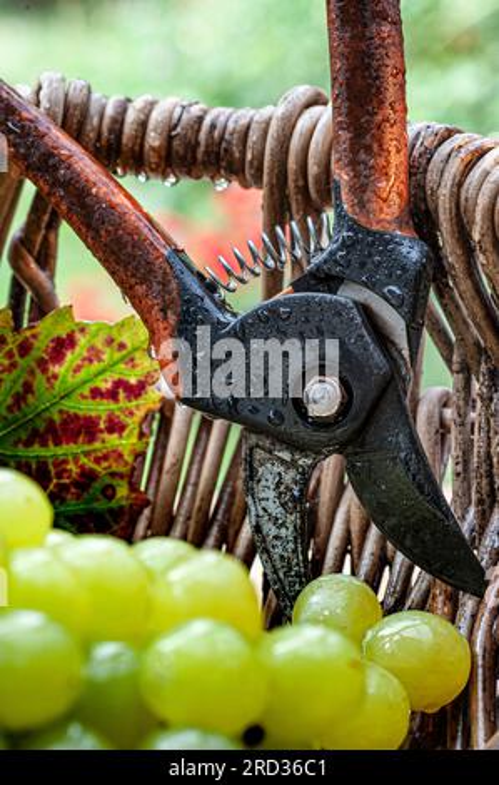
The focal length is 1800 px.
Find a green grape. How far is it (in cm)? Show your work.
Position in the image: (204, 678)
Edge pixels: (144, 657), (264, 698)
Size in pixels = sqrt((264 - 144)^2 + (698 - 657)^2) = 127 px
Physical size ≈ 2.0 cm
Distance = focal length * physical size / size in pixels = 1800 * 2.0 / 127 = 28.3 cm
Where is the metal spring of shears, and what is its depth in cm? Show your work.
Position in the image: (274, 253)
Edge pixels: (211, 279), (331, 227)
Size in pixels = sqrt((331 - 211)^2 + (279 - 227)^2) = 131 px
Physical size ≈ 3.0 cm
Distance = focal length * physical size / size in pixels = 1800 * 3.0 / 131 = 41.2 cm
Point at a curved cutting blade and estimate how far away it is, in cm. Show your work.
Position in the image: (409, 496)
Edge pixels: (369, 420), (476, 595)
Size in pixels = sqrt((476 - 369)^2 + (595 - 420)^2) = 205 px
Physical size ≈ 4.3 cm
Distance = focal length * physical size / size in pixels = 1800 * 4.3 / 205 = 37.8 cm
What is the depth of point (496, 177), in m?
0.388
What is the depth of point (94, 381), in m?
0.441
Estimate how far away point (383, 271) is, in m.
0.376
